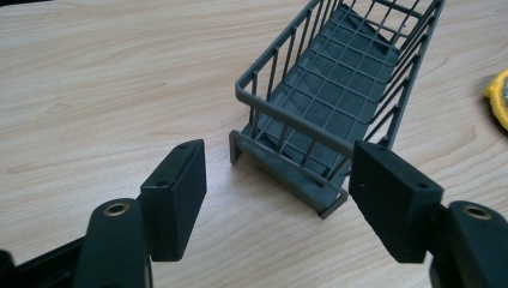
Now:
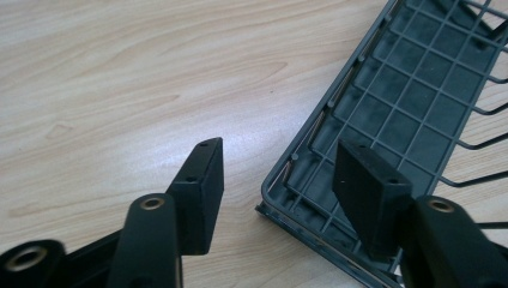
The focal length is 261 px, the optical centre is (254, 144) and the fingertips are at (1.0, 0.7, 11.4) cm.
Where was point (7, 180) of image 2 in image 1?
[7, 144]
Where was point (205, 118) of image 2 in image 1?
[187, 99]
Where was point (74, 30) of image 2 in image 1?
[76, 36]
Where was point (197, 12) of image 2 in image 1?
[180, 28]
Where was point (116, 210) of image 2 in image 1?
[110, 165]
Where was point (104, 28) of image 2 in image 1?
[103, 35]
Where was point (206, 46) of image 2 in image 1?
[188, 50]
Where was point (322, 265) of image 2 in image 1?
[285, 199]
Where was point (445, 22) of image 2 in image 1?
[356, 32]
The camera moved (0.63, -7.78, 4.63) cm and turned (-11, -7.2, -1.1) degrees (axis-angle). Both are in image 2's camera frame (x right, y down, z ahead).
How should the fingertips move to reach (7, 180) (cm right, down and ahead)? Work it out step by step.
Same point in image 1: (7, 144)
Lens distortion: small
Without the rotation = (7, 144) rotated by (11, 7.2, 1.1) degrees = (59, 92)
Shift in y = 92 − 180 = -88 px
Pixels from centre = 92 − 144 = -52 px
Depth = (focal length × move down − pixels from centre × move ahead) ÷ shift = (261 × (-7.78) − (-52) × 4.63) ÷ (-88) = (-2030.58 − (-240.76)) ÷ (-88) = -1789.82 ÷ (-88) = 20.3 cm
Right of the camera ≈ -19.4 cm
Down from the camera ≈ 2.9 cm
Offset = (right, down, depth) − fingertips = (-19.4, 2.9, 20.3) − (1.0, 0.7, 11.4) = (-20.4, 2.2, 8.9) cm
Between the fingers? no
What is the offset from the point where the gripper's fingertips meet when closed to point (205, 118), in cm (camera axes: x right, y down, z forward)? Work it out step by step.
Same point in image 1: (187, 99)
Lens distortion: small
Without the rotation = (187, 99) rotated by (11, 7.2, 1.1) degrees = (220, 46)
Shift in y = 46 − 118 = -72 px
Pixels from centre = 46 − 144 = -98 px
Depth = (focal length × move down − pixels from centre × move ahead) ÷ shift = (261 × (-7.78) − (-98) × 4.63) ÷ (-72) = (-2030.58 − (-453.74)) ÷ (-72) = -1576.84 ÷ (-72) = 21.9 cm
Right of the camera = (x − centre x) × depth ÷ focal length = (205 − 254) × 21.9 ÷ 261 = -4.1 cm
Down from the camera = (y − centre y) × depth ÷ focal length = (118 − 144) × 21.9 ÷ 261 = -2.2 cm
Offset = (right, down, depth) − fingertips = (-4.1, -2.2, 21.9) − (1.0, 0.7, 11.4) = (-5.1, -2.9, 10.5) cm
Between the fingers? no
